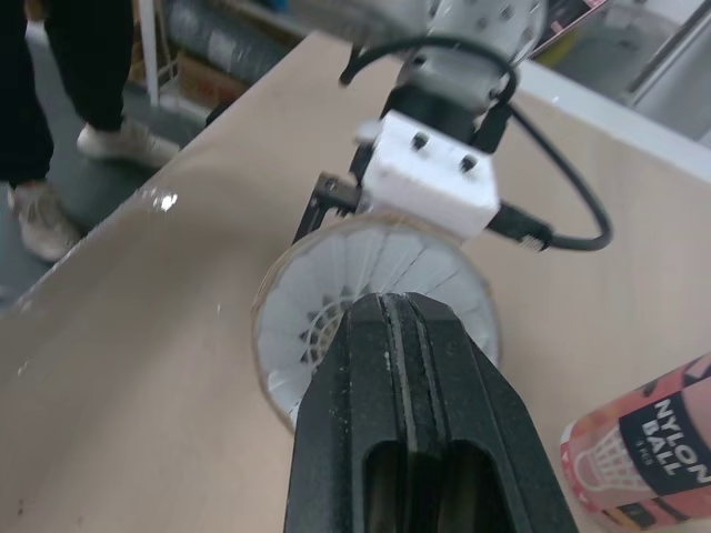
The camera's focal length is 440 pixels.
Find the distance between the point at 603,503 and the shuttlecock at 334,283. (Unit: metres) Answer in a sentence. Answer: My estimate is 0.214m.
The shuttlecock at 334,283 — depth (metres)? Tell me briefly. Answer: 0.122m from the camera.
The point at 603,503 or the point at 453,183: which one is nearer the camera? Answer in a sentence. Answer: The point at 453,183 is closer.
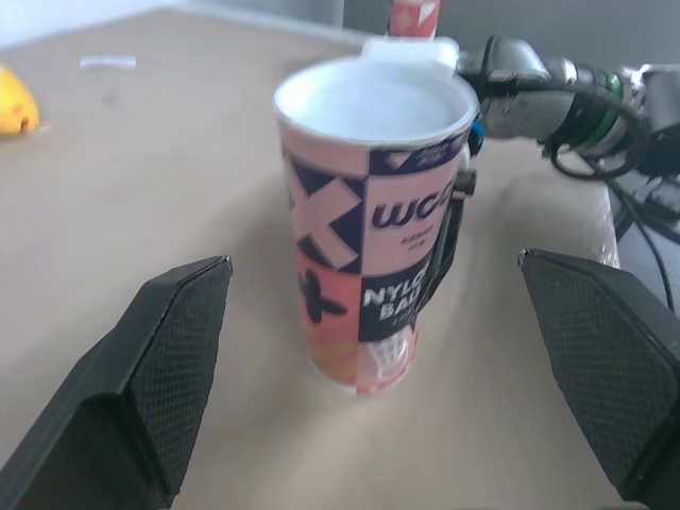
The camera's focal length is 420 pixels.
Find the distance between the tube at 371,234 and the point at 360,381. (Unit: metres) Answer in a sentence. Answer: My estimate is 0.102m.
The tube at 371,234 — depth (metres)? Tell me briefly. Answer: 0.151m from the camera.
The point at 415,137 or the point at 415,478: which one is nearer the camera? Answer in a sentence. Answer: The point at 415,137 is closer.
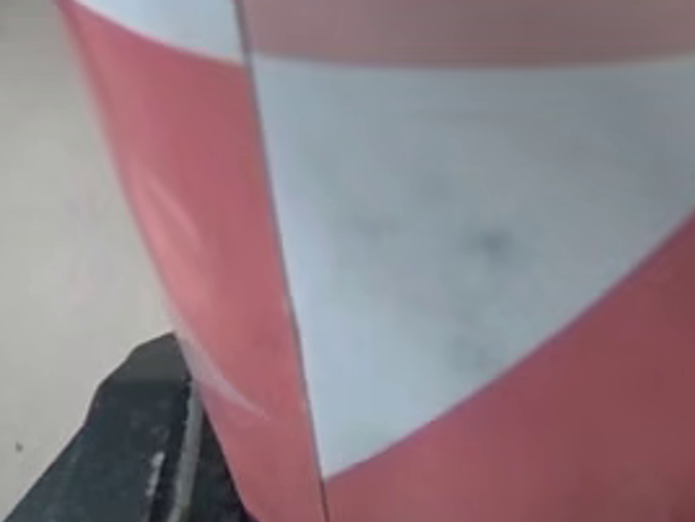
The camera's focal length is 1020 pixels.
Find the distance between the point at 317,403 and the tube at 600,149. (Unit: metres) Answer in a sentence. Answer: My estimate is 0.019m.
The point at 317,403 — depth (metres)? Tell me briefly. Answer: 0.054m from the camera.
